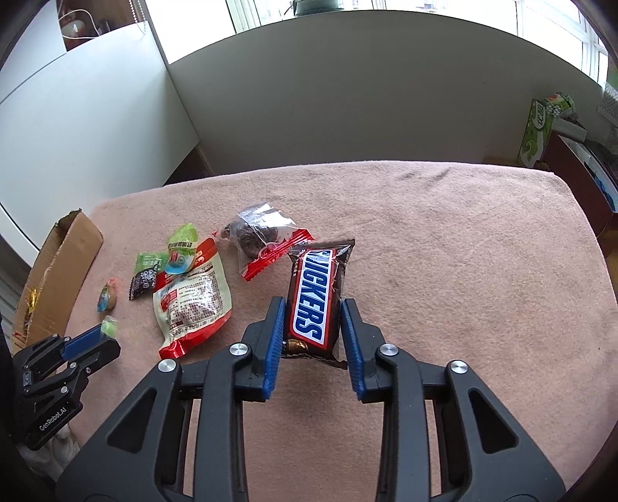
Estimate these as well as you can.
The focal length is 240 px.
Q: I need to know if the pink cloth at (464, 270) is closer than 12 inches to the camera.
A: Yes.
Q: How long would a straight line from the surface at (188, 170) to the pink cloth at (464, 270) be (inches)? A rough figure will do.
A: 35 inches.
Q: What's the as-the-crow-flies distance from the surface at (399, 260) to the surface at (443, 372) (inches)? A rough figure will do.
A: 4 inches.
